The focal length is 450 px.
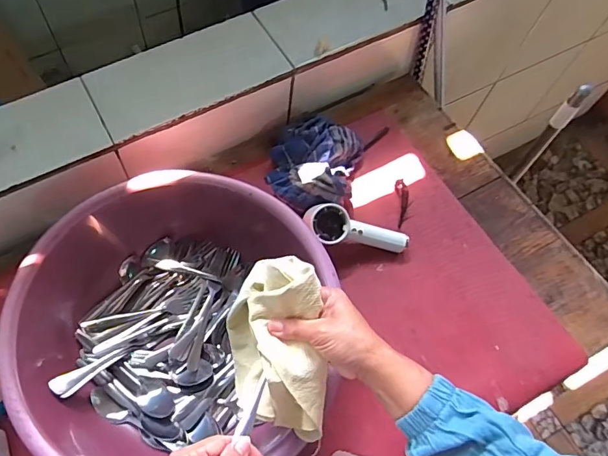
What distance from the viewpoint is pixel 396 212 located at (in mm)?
731

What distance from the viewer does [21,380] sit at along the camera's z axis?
45.9 cm

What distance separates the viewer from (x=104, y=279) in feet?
2.029

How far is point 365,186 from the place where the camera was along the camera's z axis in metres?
0.771

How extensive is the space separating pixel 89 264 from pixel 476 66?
934 millimetres

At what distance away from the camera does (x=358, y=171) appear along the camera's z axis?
78.0 centimetres

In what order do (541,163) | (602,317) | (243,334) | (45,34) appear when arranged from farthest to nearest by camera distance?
(541,163) → (45,34) → (602,317) → (243,334)

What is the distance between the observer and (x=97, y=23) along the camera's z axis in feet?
4.858

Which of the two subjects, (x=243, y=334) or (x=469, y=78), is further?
(x=469, y=78)

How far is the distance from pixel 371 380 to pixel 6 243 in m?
0.603

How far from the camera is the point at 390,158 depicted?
789 millimetres

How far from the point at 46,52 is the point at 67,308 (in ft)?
4.090

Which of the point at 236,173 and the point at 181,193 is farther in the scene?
the point at 236,173

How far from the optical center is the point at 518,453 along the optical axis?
1.173ft

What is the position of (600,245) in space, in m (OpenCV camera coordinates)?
(0.985, 0.067, 1.669)

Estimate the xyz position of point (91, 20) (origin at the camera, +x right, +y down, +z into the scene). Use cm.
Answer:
(-71.6, -69.2, 146.7)

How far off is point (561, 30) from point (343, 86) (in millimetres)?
746

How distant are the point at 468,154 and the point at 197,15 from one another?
4.259ft

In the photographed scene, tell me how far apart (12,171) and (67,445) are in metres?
0.381

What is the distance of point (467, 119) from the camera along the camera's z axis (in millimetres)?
1255

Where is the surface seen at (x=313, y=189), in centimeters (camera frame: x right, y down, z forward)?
(0.9, -5.6, 68.2)

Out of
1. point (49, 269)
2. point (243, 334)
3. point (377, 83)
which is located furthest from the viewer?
point (377, 83)
